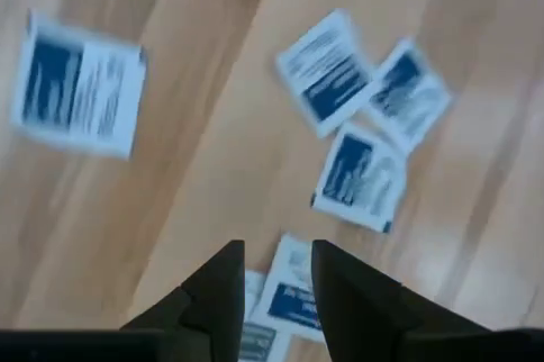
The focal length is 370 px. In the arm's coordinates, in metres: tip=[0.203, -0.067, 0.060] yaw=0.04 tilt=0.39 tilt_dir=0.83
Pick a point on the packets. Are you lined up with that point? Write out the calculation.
Packets: at (363, 175)
Where the gripper would land: (225, 223)
Gap right in the image ≈ 0.080 m
Gap up in the image ≈ 0.024 m
Image right, in the arm's axes = (cos(yaw), sin(yaw)) = (cos(0.04), sin(0.04)) = (0.999, 0.040)
Image up, in the arm's axes = (-sin(yaw), cos(yaw)) = (-0.040, 0.999)
Move = gap right × image right + gap up × image up = 0.080 × (0.999, 0.040) + 0.024 × (-0.040, 0.999) = (0.079, 0.027) m
New position = tip + move = (0.203, -0.067) + (0.079, 0.027) = (0.282, -0.040) m
Length of the move = √(0.079² + 0.027²) = 0.083 m
Lined up (within 0.02 m)? 0.083 ≥ 0.02, so no
